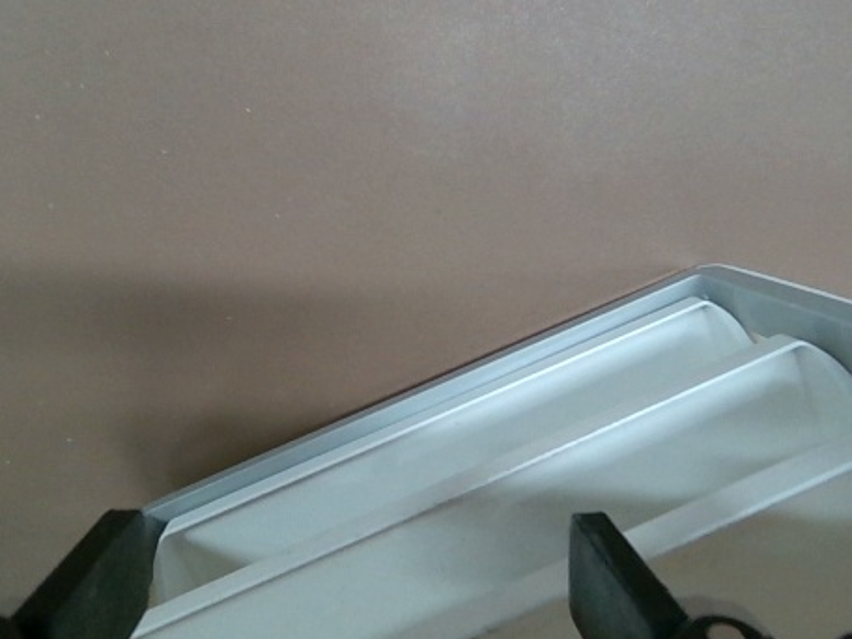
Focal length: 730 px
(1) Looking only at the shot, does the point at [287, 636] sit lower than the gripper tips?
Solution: Yes.
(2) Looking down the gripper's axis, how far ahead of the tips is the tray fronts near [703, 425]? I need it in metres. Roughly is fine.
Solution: 0.07 m or so.
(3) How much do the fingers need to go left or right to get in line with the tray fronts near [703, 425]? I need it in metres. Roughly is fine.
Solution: Close to 0.11 m to the right.
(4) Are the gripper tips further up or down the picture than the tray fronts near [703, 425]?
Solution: In the picture, the gripper tips appear further down.
